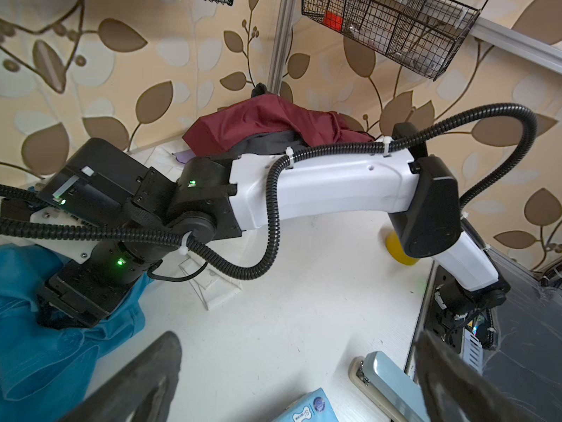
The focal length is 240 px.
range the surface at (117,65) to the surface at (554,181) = 1008mm
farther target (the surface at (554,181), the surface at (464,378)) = The surface at (554,181)
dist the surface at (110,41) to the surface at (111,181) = 415mm
